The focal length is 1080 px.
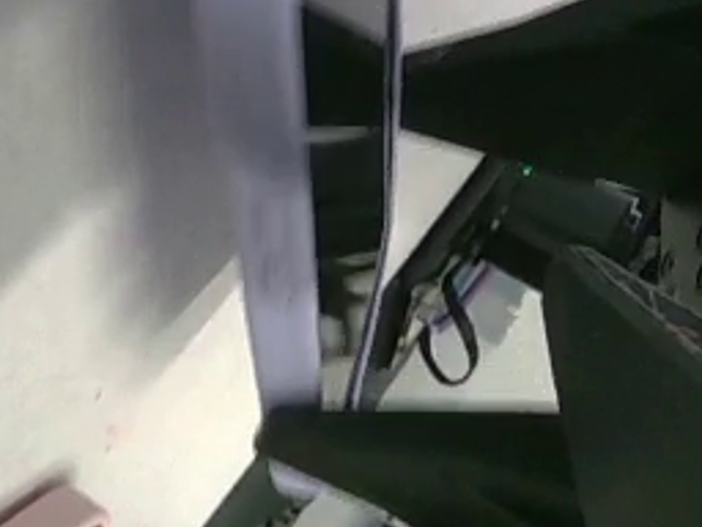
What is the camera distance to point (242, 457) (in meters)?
0.369

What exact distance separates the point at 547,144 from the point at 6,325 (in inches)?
4.72

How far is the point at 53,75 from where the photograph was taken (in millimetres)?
149

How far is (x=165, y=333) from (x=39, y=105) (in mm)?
101

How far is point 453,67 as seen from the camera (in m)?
0.220

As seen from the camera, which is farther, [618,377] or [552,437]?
[552,437]

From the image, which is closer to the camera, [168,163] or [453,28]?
[168,163]

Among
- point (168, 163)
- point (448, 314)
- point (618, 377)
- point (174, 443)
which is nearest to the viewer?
point (618, 377)

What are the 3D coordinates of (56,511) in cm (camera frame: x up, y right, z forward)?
(-4.9, -5.9, 22.0)

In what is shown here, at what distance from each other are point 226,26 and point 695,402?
0.074 meters

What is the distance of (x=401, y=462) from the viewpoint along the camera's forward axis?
0.177 m

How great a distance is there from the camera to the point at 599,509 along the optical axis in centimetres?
13.2

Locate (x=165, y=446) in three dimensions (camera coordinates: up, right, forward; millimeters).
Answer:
(-47, -49, 287)

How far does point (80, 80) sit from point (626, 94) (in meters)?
0.114

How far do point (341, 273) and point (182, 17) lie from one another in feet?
0.171

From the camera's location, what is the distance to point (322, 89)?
16.6cm

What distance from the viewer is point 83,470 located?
0.242 m

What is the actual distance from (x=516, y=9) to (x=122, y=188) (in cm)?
25.0

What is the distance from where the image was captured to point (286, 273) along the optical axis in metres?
0.166

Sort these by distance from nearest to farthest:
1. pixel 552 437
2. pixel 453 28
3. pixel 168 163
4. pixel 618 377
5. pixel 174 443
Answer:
1. pixel 618 377
2. pixel 552 437
3. pixel 168 163
4. pixel 174 443
5. pixel 453 28

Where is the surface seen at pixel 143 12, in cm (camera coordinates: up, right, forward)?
(3.9, -3.2, 16.3)

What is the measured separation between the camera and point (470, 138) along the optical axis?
0.236 meters
